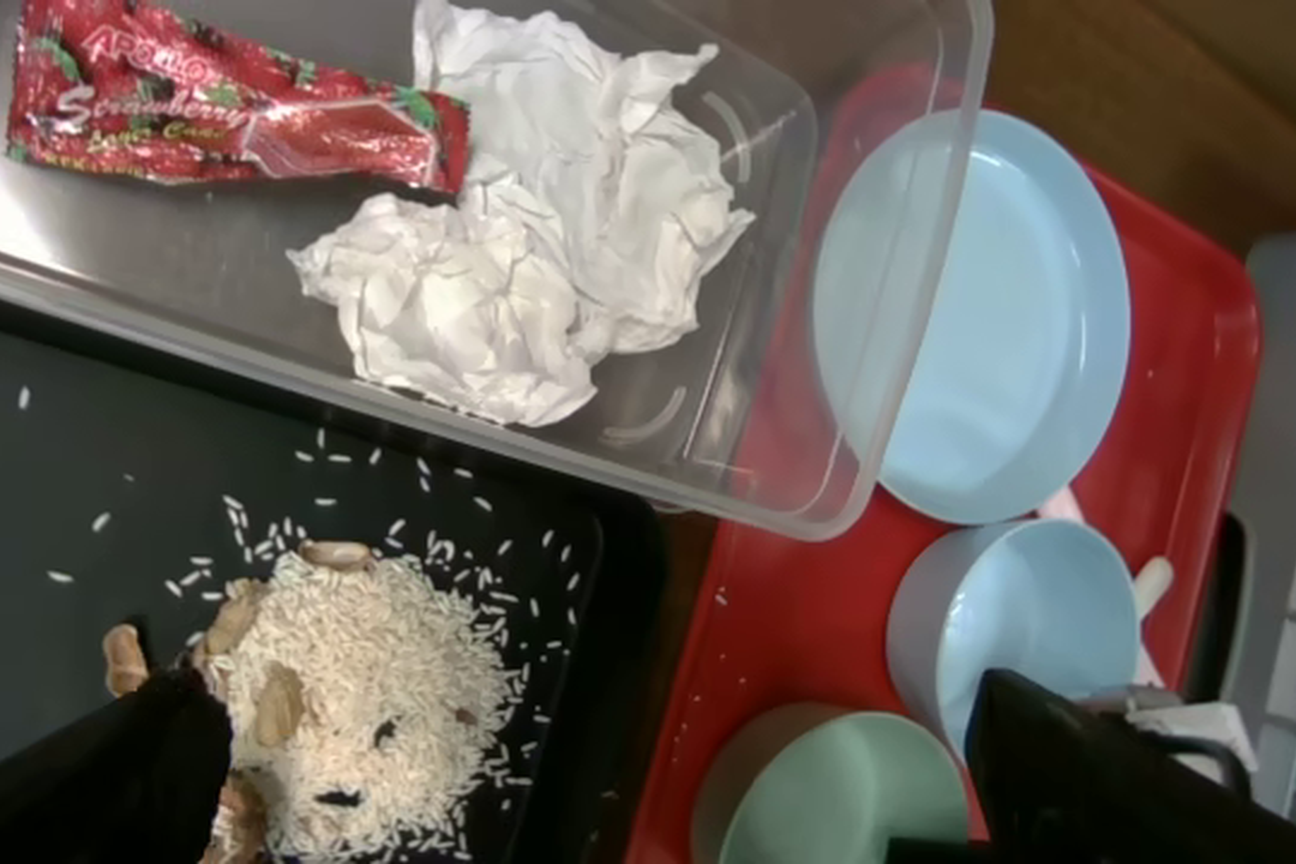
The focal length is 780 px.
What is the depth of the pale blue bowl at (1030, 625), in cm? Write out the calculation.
Real size ≈ 12.0 cm
Edge pixels: (891, 674), (1126, 571)
Size in pixels = √((1126 − 891)² + (674 − 571)²) = 257 px
Distance = focal length × real size ÷ size in pixels = 780 × 12.0 ÷ 257 = 36.4 cm
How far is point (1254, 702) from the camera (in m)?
0.40
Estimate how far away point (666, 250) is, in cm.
30.0
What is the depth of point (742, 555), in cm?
33.3
